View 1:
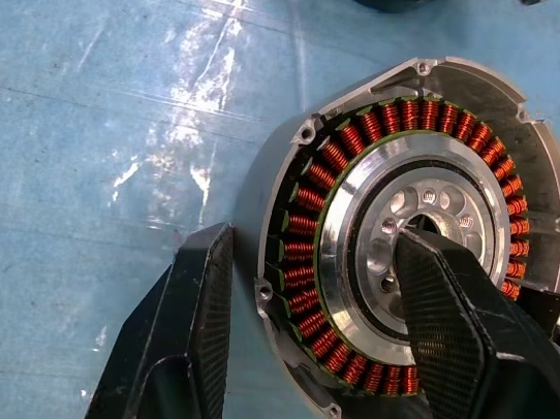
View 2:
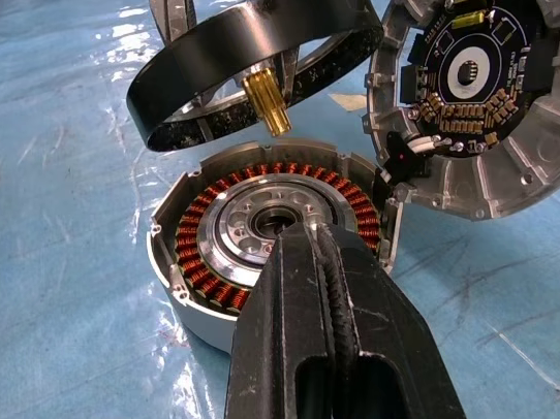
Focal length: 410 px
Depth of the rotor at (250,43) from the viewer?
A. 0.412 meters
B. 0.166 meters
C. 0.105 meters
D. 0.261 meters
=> C
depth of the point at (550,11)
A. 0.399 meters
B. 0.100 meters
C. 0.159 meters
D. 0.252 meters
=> B
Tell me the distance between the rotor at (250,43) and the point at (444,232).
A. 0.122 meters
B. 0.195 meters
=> A
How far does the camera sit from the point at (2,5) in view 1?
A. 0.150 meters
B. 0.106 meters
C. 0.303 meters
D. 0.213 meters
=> B
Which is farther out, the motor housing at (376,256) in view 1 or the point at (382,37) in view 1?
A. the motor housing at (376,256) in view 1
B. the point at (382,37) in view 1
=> B
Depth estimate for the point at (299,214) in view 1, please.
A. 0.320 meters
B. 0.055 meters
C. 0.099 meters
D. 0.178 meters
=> C
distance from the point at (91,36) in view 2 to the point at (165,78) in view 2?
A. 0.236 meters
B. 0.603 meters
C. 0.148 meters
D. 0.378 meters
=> D
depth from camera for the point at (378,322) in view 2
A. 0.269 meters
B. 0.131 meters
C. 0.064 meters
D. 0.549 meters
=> C
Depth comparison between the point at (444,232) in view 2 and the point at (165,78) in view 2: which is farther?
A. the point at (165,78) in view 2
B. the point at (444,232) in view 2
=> B
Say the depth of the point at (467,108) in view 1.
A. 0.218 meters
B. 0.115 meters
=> B
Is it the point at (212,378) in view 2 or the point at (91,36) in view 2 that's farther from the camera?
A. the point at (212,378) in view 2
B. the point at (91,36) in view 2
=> B
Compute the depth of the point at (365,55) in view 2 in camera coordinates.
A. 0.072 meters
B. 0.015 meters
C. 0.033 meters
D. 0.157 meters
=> D
